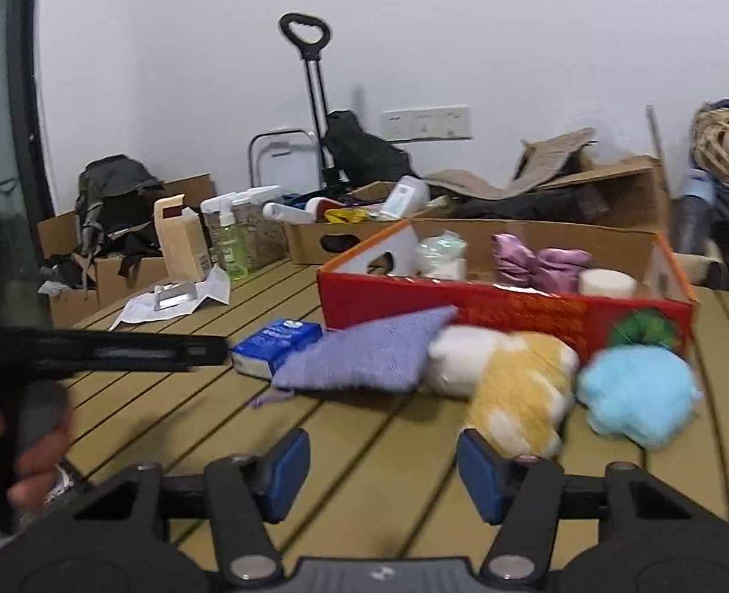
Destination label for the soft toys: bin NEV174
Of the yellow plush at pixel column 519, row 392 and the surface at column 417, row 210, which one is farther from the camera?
the surface at column 417, row 210

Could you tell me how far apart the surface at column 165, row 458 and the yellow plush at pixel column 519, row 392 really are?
approximately 24.6 cm

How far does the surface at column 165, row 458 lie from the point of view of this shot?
approximately 28.0 cm

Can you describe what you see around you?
I see a slatted table with a red-edged cardboard box on it, and soft toys, a purple cloth item and a small blue box in front of it. Behind are more cardboard boxes, a green-tinted pump bottle, a folding cart handle and a white wall with sockets. At the left edge, a hand is holding something dark.

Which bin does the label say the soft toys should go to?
Bin NEV174

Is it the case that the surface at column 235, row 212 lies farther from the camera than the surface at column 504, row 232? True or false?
true

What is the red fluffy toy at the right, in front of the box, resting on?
The fluffy toy at the right is light blue, not red, and it's resting on the slatted table.

